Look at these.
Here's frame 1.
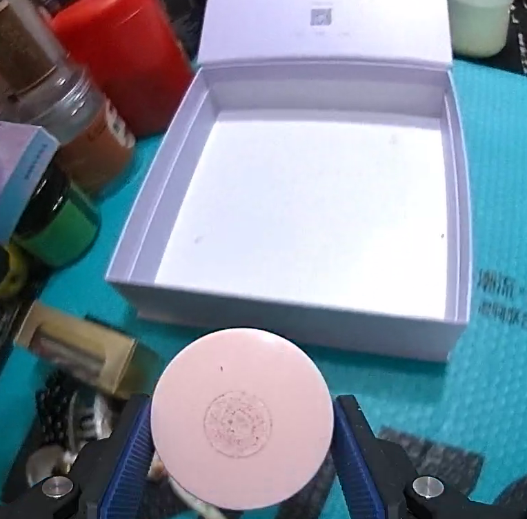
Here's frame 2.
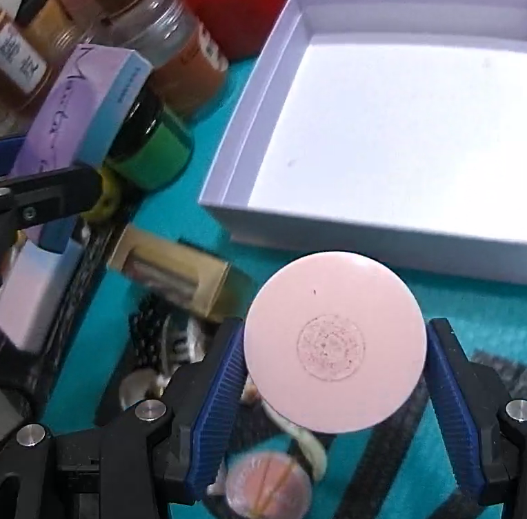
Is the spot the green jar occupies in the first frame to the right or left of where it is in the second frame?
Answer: Left.
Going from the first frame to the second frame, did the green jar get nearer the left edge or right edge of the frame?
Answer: Right edge.
